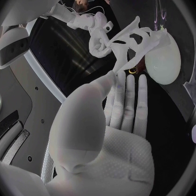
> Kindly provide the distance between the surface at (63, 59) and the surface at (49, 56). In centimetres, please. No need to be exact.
Roughly 34 centimetres
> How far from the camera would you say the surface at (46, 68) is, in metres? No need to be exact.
Roughly 1.09 metres
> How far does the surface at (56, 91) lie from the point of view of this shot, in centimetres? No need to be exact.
Roughly 131 centimetres
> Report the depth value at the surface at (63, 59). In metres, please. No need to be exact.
Roughly 1.05 metres
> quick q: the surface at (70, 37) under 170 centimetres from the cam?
Yes
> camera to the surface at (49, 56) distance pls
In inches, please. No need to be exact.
Roughly 38 inches
